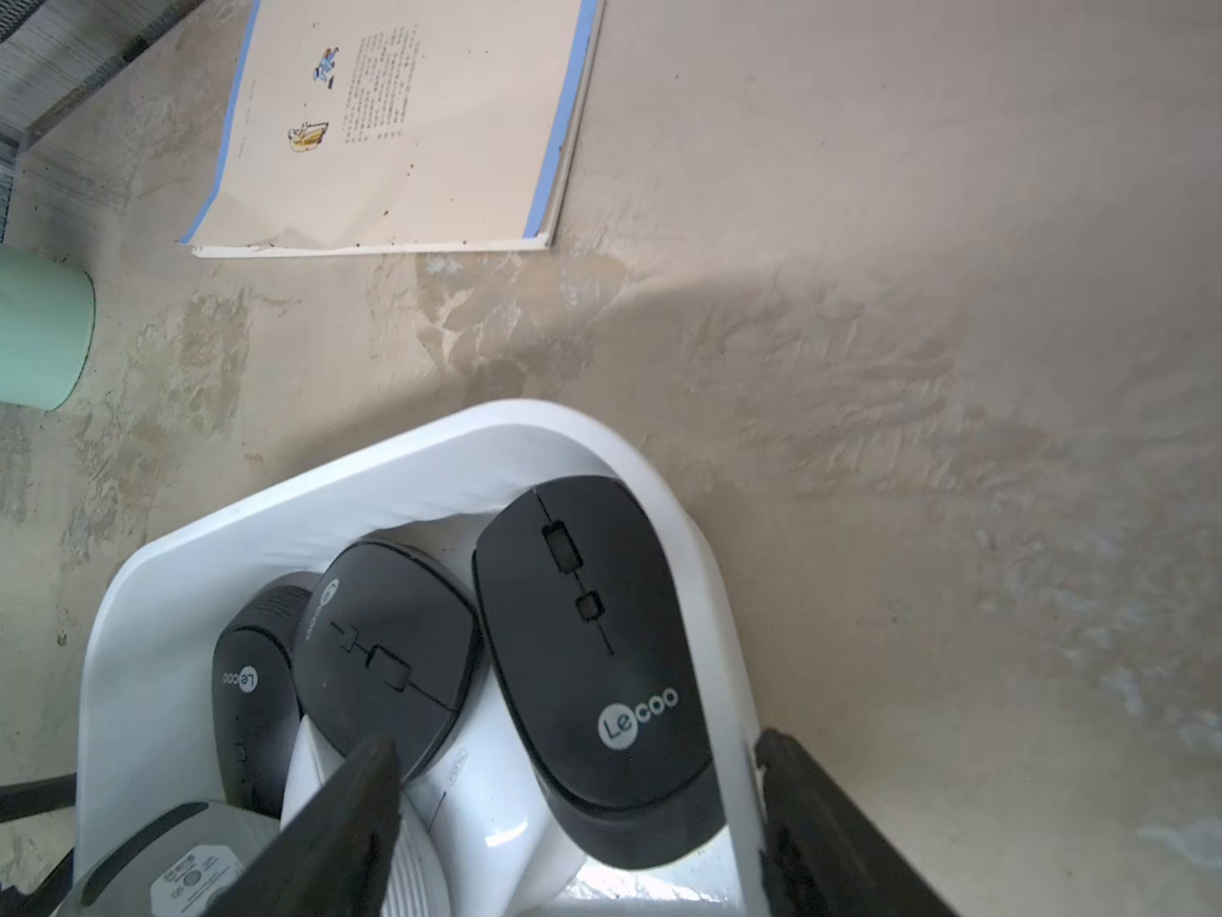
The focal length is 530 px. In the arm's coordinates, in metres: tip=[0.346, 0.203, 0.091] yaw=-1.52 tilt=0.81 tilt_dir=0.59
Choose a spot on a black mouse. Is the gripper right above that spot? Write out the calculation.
Black mouse: pixel (590, 655)
Spot straight below the gripper: (644, 732)
Error right in the image ≈ -0.013 m
Error up in the image ≈ 0.015 m
Image right, in the arm's axes = (cos(yaw), sin(yaw)) = (cos(-1.52), sin(-1.52)) = (0.051, -0.999)
Image up, in the arm's axes = (-sin(yaw), cos(yaw)) = (0.999, 0.051)
Move = error right · image right + error up · image up = -0.013 · (0.051, -0.999) + 0.015 · (0.999, 0.051) = (0.014, 0.014) m
Goal = tip + move = (0.346, 0.203) + (0.014, 0.014) = (0.360, 0.217) m
Length of the move = √(0.014² + 0.014²) = 0.01980 m
Lined up (within 0.02 m)? 0.01980 < 0.02, so yes
